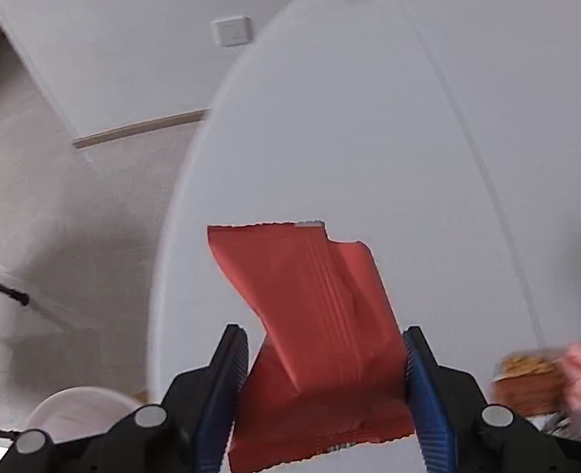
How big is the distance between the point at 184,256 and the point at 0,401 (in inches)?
46.38

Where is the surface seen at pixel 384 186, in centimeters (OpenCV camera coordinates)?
(6.5, -3.5, 28.1)

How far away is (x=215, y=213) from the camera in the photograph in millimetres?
280

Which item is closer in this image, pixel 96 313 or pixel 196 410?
pixel 196 410

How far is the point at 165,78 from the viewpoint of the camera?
1161mm

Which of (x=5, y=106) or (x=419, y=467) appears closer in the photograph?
(x=419, y=467)

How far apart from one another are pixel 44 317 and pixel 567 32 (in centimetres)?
136.7

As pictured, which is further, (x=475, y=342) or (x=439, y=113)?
(x=439, y=113)

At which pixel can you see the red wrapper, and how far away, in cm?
[316, 342], 10.2 cm

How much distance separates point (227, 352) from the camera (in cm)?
10.2

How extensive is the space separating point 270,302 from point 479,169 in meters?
0.236

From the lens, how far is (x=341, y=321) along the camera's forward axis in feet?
0.345

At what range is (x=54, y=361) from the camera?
1.005 metres

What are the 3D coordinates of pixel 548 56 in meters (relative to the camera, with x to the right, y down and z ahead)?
(0.267, -0.191, 0.340)

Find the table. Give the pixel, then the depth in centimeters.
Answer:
(463, 107), 31.1 centimeters

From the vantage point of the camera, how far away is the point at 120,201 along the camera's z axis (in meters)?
1.221

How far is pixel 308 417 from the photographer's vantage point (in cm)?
9.7

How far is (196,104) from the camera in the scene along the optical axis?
1.288 meters

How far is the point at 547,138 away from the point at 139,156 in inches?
49.11
